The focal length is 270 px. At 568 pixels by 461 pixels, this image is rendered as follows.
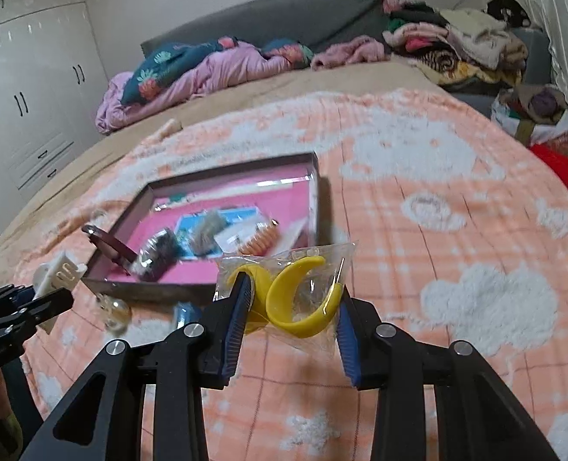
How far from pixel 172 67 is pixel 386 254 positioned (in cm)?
163.1

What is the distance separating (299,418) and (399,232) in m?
0.200

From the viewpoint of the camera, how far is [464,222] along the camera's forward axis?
0.796ft

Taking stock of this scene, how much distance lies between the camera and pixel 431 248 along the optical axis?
0.759 feet

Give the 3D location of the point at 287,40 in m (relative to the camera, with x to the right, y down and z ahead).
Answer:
(0.013, -1.133, 1.294)

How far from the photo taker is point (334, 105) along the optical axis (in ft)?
2.145

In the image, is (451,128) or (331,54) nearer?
(451,128)

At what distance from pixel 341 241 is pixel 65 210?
784 mm

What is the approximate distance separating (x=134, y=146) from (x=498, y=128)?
1.162 meters

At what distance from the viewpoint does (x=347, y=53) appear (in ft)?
3.920

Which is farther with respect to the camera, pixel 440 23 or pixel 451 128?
pixel 440 23

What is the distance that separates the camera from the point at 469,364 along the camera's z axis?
0.178 ft

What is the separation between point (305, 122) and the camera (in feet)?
1.922

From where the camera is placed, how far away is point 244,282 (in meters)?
0.111

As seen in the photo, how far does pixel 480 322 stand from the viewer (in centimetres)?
16.5

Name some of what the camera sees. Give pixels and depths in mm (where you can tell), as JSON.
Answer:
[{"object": "pearl-like clip", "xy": [117, 311], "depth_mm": 246}, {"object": "orange checked blanket", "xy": [443, 276], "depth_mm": 205}, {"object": "orange spiral hair tie", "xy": [259, 240]}]

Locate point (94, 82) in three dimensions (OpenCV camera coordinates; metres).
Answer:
(-2.047, -1.535, 1.958)

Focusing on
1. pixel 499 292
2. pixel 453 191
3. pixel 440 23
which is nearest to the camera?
pixel 499 292
